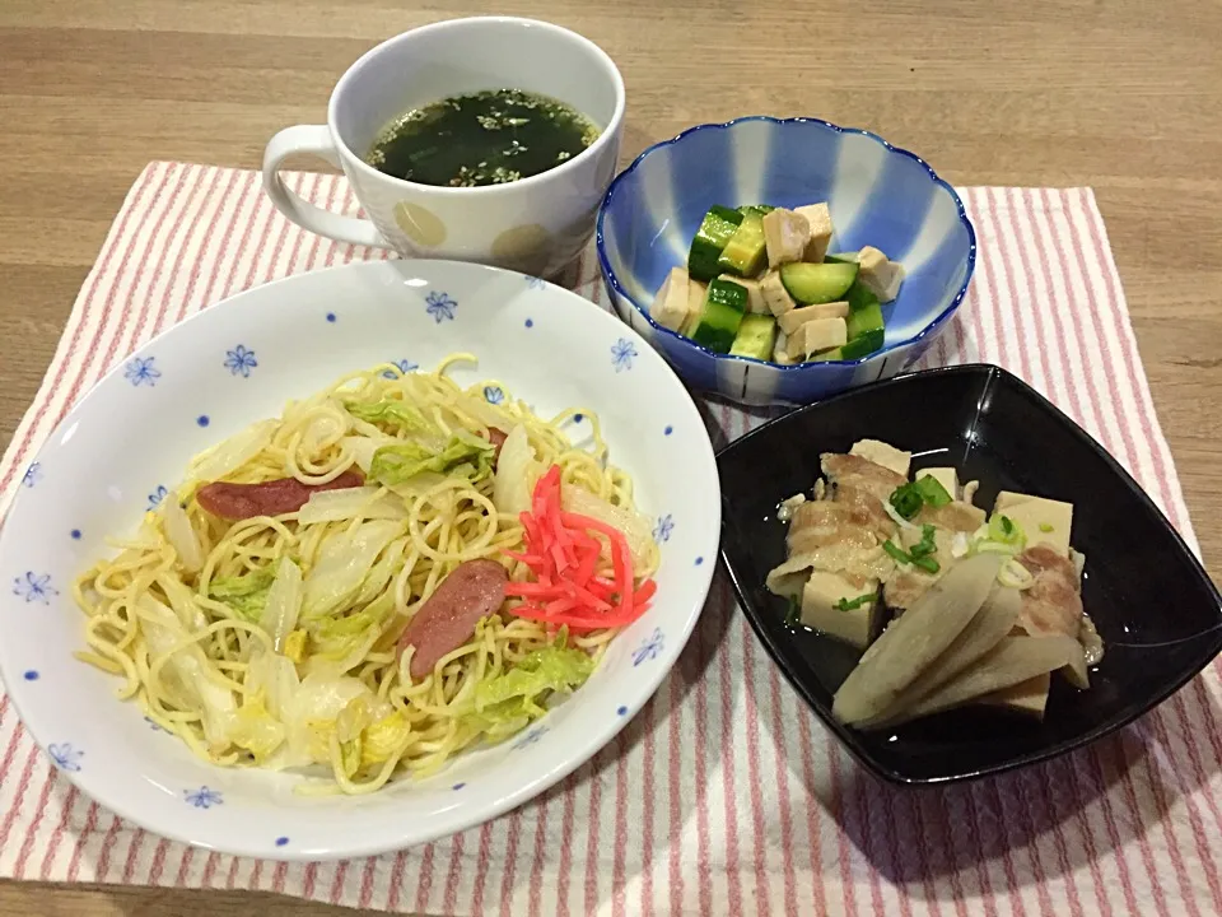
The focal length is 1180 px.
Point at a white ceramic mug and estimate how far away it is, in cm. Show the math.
Pixel: (462, 213)
Endpoints: (264, 175), (623, 121)
Apparent span = sqrt((623 - 264)**2 + (175 - 121)**2) = 363 px
Real span ~ 13.3 cm
Depth = focal length * real span / apparent span = 1180 * 13.3 / 363 = 43.2 cm
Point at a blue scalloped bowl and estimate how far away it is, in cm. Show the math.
Pixel: (791, 180)
Endpoints: (600, 226), (974, 254)
Apparent span = sqrt((974 - 600)**2 + (254 - 226)**2) = 375 px
Real span ~ 14.9 cm
Depth = focal length * real span / apparent span = 1180 * 14.9 / 375 = 46.9 cm
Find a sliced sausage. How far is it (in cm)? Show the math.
Pixel: (266, 496)
Endpoints: (200, 504), (364, 482)
Apparent span = sqrt((364 - 200)**2 + (504 - 482)**2) = 165 px
Real span ~ 5.4 cm
Depth = focal length * real span / apparent span = 1180 * 5.4 / 165 = 38.6 cm
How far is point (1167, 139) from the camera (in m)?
0.547
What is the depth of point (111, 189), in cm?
53.4
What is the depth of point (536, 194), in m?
0.403
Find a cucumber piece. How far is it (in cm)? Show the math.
Pixel: (721, 316)
Endpoints: (709, 349), (731, 282)
Apparent span = sqrt((731 - 709)**2 + (349 - 282)**2) = 71 px
Real span ~ 2.6 cm
Depth = focal length * real span / apparent span = 1180 * 2.6 / 71 = 43.2 cm
